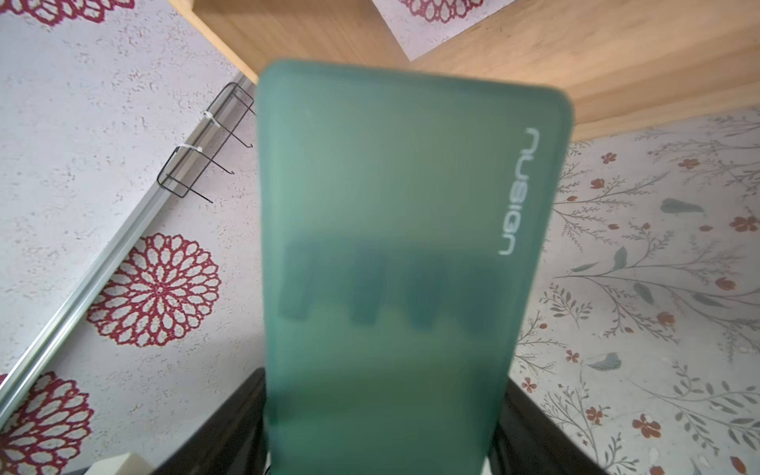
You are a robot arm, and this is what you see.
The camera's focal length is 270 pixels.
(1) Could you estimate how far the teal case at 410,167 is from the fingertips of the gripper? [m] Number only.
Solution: 0.073
